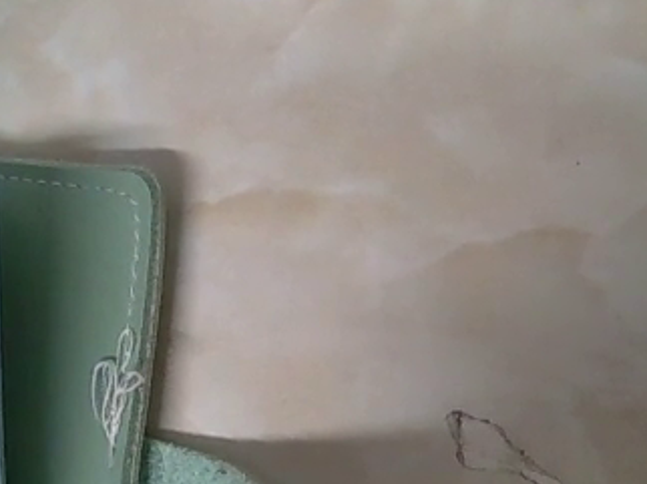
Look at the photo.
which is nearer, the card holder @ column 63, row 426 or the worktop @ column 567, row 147 worktop
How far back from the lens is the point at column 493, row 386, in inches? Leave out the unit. 4.1
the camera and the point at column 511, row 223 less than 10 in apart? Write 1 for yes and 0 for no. 1
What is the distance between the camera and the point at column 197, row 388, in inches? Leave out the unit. 4.7
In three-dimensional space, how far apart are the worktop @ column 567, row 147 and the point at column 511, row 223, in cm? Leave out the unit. 1.2
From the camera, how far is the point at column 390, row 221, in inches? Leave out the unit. 4.4
